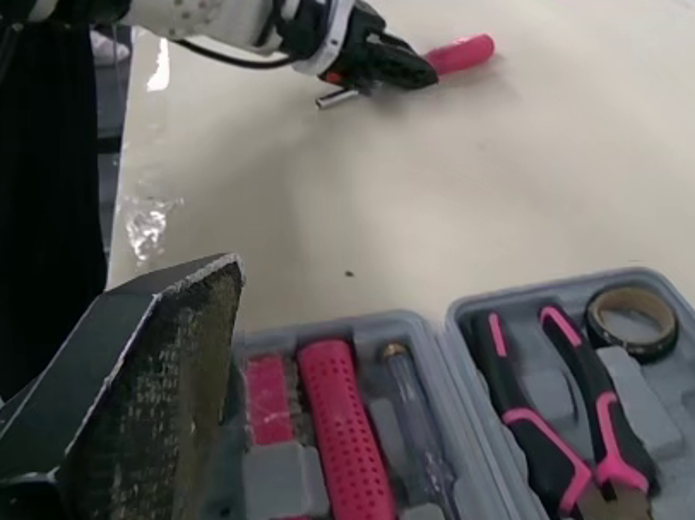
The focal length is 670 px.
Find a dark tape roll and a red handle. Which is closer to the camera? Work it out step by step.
Dark tape roll: pixel (620, 298), depth ≈ 32.6 cm
Red handle: pixel (358, 483), depth ≈ 24.2 cm
Comparison: 24.2 < 32.6
Closer: red handle
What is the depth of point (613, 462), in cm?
24.9
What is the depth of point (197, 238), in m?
0.379
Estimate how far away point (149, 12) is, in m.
0.390
